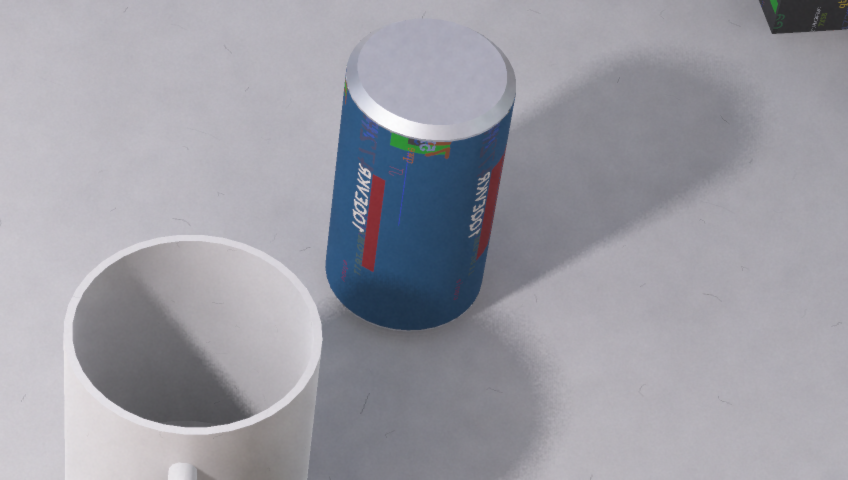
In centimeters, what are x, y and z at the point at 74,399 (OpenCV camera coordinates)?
(-12.2, 5.6, 88.1)

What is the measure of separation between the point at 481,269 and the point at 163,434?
218 mm

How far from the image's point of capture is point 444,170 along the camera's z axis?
0.965 meters

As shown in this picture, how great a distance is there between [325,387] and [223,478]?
143mm

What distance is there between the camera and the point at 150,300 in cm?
93.5

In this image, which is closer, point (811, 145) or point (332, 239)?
point (332, 239)

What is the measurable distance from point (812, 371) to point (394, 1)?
0.270 meters

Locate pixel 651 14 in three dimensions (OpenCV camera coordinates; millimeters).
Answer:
(107, -106, 1184)

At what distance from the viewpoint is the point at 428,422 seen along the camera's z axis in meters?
1.012

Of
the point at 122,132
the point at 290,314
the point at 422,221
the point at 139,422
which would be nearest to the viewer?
the point at 139,422

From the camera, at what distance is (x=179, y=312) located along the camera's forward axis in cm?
94.5

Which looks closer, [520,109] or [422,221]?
[422,221]

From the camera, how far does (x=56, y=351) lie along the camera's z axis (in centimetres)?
101.7

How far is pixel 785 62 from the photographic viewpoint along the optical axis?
117.2 cm

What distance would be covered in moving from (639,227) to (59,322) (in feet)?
0.831

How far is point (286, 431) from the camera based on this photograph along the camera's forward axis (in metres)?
0.883

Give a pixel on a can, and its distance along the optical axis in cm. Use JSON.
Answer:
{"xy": [417, 172], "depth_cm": 96.5}

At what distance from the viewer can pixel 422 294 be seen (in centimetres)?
102.0
